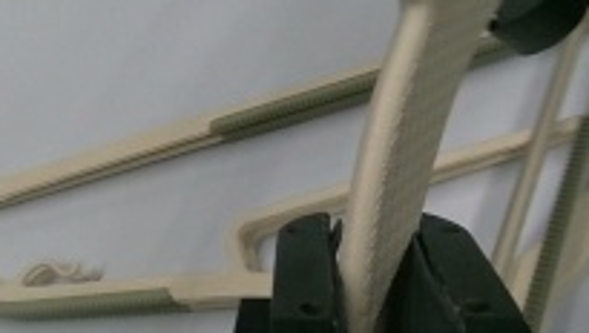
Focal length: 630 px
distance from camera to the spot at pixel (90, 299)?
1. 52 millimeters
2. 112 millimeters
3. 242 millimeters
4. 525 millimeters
3
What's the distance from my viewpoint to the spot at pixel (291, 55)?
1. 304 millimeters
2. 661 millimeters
1
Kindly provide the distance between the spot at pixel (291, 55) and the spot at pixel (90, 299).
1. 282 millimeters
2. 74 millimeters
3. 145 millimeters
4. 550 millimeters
3
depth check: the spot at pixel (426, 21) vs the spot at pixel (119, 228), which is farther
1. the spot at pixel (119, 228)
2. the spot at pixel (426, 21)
1
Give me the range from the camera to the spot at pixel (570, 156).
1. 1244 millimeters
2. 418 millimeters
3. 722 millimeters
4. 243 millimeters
4
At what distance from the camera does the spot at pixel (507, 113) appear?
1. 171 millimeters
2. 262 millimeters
2
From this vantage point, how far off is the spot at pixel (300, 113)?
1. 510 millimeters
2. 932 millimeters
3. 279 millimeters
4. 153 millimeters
3
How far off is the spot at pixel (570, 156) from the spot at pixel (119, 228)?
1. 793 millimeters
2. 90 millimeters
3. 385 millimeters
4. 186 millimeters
4
